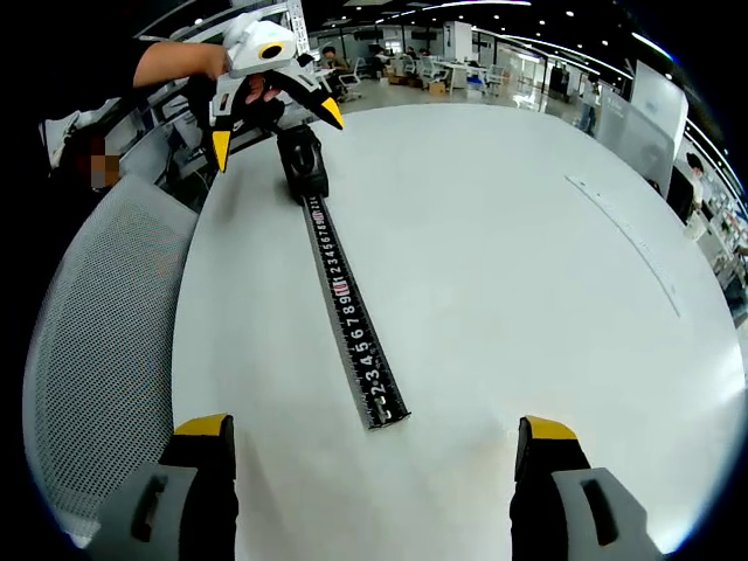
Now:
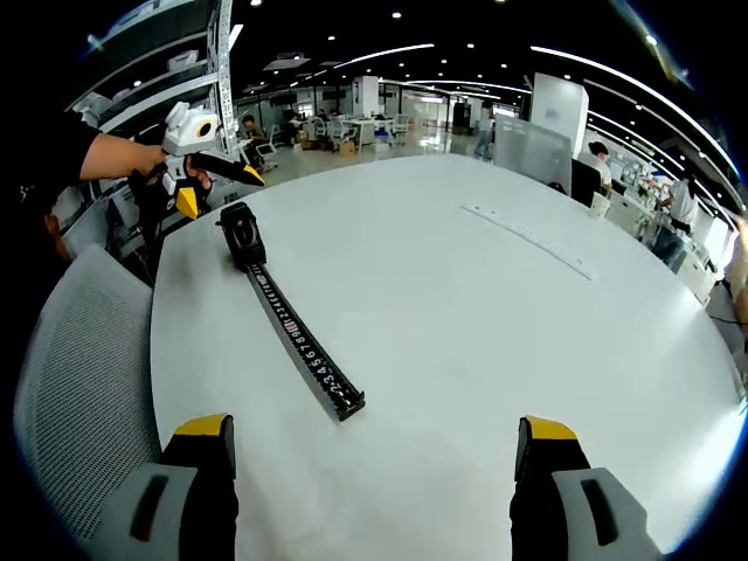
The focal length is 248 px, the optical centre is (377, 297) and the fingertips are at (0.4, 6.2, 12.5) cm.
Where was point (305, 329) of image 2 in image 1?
[358, 295]
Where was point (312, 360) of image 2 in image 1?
[357, 342]
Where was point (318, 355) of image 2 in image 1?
[366, 338]
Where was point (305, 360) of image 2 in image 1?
[348, 340]
